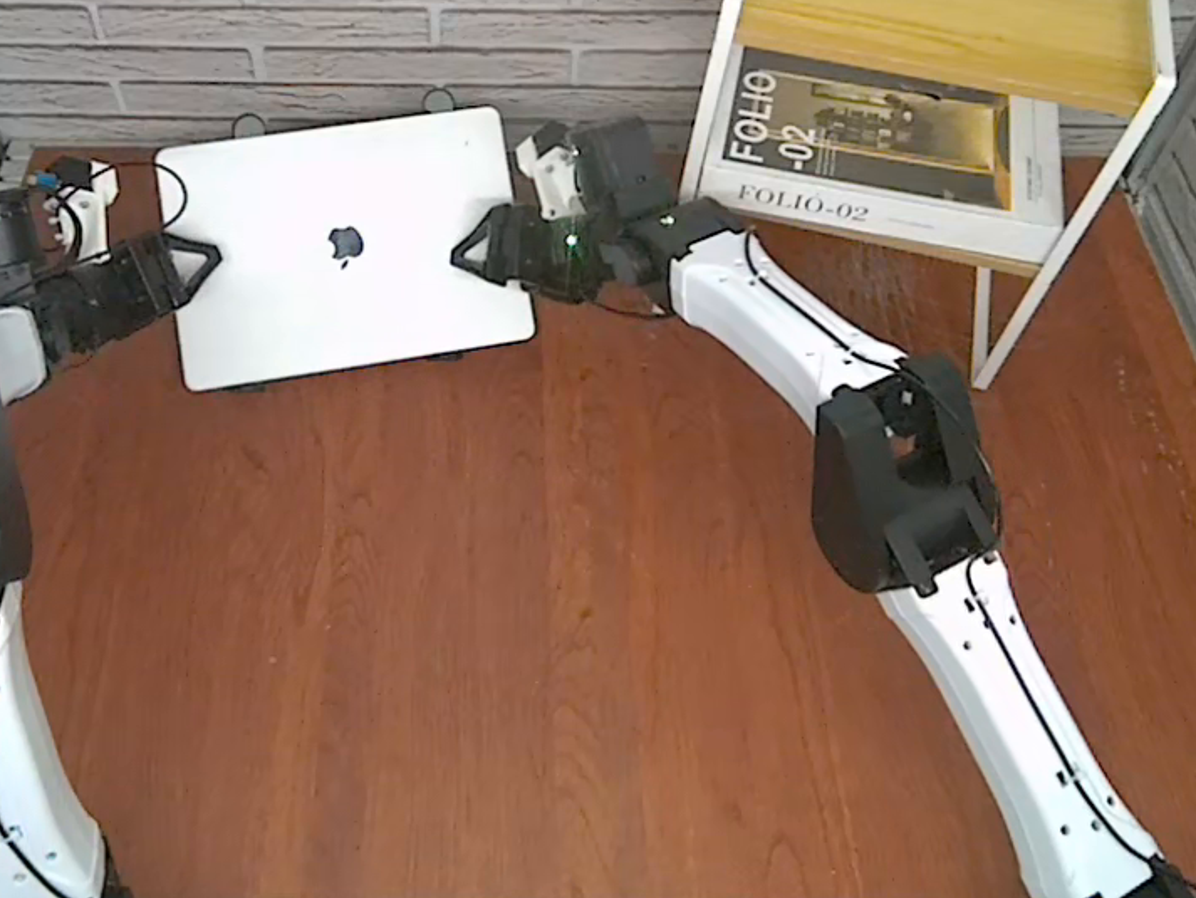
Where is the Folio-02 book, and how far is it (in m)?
(800, 140), 0.966 m
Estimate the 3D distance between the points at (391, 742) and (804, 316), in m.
0.420
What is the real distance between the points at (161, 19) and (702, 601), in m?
0.713
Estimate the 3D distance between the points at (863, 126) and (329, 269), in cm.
46.1
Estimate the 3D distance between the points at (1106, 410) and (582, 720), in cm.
53.2
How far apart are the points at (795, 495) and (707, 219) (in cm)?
27.0
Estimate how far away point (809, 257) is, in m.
1.150
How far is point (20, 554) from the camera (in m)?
0.600
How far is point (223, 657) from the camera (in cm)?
91.0
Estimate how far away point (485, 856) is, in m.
0.817
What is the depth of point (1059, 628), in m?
0.924
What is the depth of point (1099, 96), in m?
0.806
